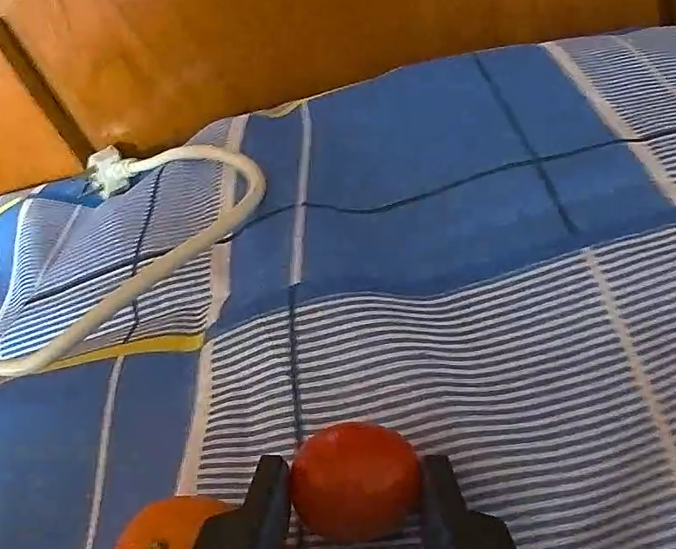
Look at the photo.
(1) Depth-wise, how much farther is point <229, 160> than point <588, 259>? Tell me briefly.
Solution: Point <229, 160> sits deeper in the scene than point <588, 259>, by 8.7 cm.
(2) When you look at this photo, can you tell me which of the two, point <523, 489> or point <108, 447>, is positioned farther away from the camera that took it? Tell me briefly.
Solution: Of point <523, 489> and point <108, 447>, the one with the larger depth is point <108, 447>.
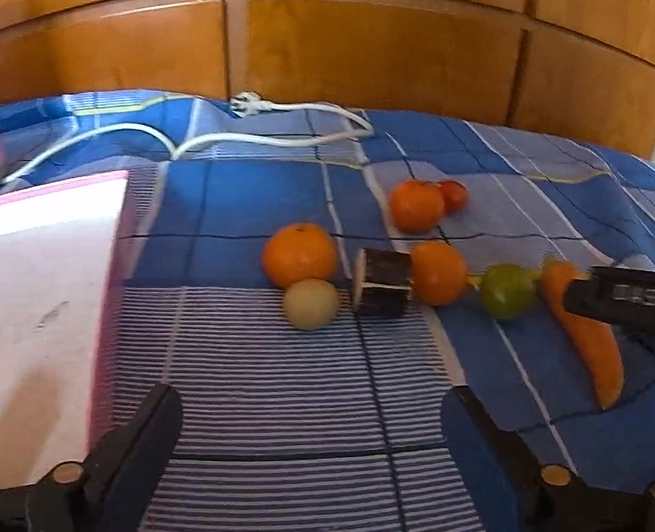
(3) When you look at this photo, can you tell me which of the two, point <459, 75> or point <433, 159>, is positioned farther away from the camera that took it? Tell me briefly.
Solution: Of point <459, 75> and point <433, 159>, the one with the larger depth is point <459, 75>.
